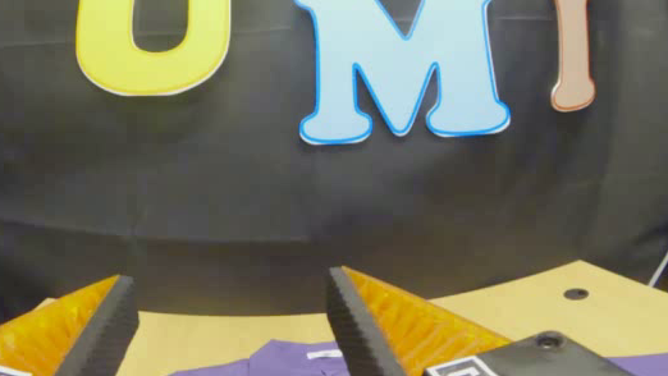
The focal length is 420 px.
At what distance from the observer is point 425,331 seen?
0.116 m

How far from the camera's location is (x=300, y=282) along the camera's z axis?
30.06 inches

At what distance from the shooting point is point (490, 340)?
106 mm

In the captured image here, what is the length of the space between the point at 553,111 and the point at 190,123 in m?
0.740

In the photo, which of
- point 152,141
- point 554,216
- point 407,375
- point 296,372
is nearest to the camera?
point 407,375

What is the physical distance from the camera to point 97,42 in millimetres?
619

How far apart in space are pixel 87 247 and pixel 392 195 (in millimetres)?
583

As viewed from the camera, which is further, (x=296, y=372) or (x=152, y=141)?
(x=152, y=141)

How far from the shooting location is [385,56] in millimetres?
683

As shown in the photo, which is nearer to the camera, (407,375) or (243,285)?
(407,375)

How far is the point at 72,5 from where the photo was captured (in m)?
0.600

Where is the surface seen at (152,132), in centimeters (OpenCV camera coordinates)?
(-31.6, -10.4, 66.1)

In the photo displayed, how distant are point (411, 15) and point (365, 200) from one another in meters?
0.389

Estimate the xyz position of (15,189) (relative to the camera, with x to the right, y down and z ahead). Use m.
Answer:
(-0.620, 0.043, 0.642)

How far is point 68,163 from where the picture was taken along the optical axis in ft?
2.123

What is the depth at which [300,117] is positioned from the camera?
2.283 feet

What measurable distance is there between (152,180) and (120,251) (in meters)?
0.175

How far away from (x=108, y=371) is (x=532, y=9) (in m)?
0.920

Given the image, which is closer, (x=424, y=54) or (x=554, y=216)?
(x=424, y=54)

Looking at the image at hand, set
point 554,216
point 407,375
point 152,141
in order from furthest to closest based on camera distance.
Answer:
point 554,216 > point 152,141 > point 407,375

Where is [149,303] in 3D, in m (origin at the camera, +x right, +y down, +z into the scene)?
(-0.340, 0.279, 0.727)

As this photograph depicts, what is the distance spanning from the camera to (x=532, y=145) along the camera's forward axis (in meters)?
0.792

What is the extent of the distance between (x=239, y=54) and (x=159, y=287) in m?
0.523
